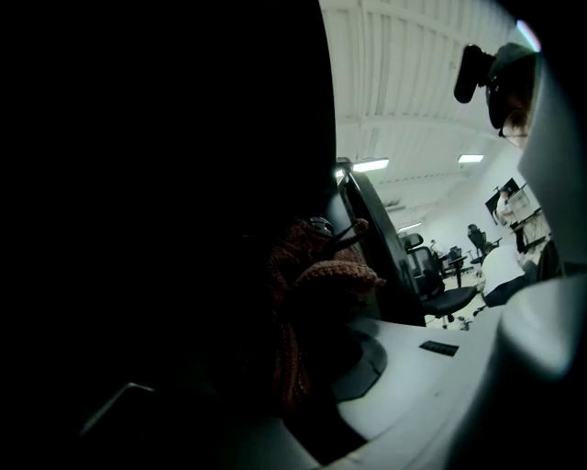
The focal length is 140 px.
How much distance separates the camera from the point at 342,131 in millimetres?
1670

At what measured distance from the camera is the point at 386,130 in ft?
5.353

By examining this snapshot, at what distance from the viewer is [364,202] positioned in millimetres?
170

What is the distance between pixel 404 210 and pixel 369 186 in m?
4.840

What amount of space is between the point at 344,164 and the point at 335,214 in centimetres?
9.2

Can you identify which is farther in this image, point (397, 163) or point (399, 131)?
point (397, 163)

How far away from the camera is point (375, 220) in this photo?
0.521ft

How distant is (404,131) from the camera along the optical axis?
1607 mm

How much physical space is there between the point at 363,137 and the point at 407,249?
5.708 ft

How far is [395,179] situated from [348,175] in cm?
353.0

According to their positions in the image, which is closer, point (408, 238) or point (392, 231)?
point (392, 231)

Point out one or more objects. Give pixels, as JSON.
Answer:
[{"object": "reddish-brown knitted cloth", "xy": [320, 275]}]

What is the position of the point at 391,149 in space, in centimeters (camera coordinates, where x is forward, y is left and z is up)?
(193.6, -173.6, 149.6)

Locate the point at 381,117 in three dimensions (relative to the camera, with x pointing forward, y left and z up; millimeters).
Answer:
(1456, -1274, 1692)

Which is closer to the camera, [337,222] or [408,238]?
[337,222]

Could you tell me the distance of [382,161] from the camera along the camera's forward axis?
1.759 metres

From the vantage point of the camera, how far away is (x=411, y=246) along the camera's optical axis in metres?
1.279

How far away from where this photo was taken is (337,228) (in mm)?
148
